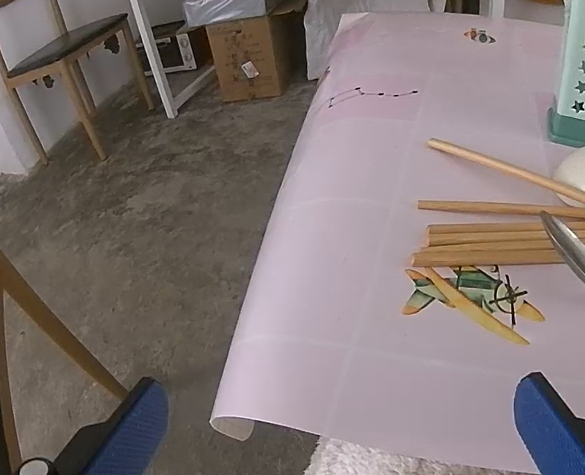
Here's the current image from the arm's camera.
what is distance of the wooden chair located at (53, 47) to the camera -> 124.4 centimeters
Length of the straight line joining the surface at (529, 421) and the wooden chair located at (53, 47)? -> 163.0 centimeters
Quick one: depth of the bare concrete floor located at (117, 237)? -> 105.1 centimeters
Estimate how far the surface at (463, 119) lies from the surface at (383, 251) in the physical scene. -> 15.5 centimeters
